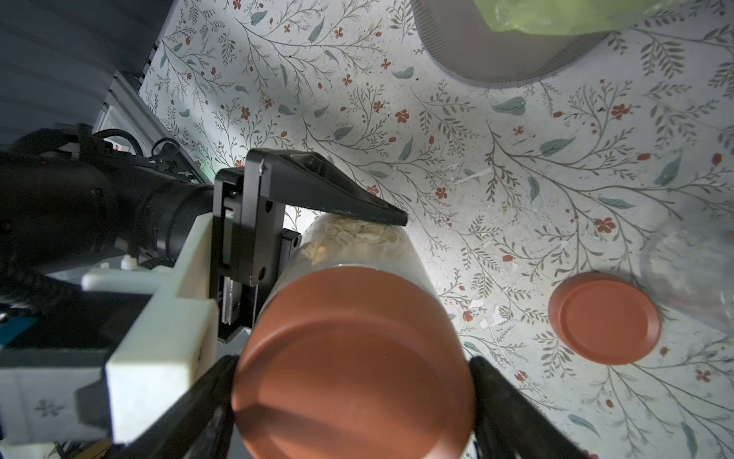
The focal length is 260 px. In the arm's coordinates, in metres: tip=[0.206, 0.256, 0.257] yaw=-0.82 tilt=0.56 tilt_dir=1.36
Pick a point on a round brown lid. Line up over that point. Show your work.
Round brown lid: pixel (353, 380)
Where the gripper would land: (357, 372)
Error right in the image ≈ 0.004 m
Error up in the image ≈ 0.007 m, after correcting for the viewing angle (in raw pixels, the point is below the landing spot)
Image right, in the arm's axes = (cos(yaw), sin(yaw)) = (cos(-0.82), sin(-0.82)) = (0.682, -0.731)
Image up, in the arm's axes = (-sin(yaw), cos(yaw)) = (0.731, 0.682)
Move = error right * image right + error up * image up = 0.004 * (0.682, -0.731) + 0.007 * (0.731, 0.682) = (0.008, 0.002) m
Target = tip + move = (0.206, 0.256) + (0.008, 0.002) = (0.214, 0.258) m
Length of the move = sqrt(0.008^2 + 0.002^2) = 0.008 m
Already lined up (within 0.02 m)? 0.008 < 0.02, so yes
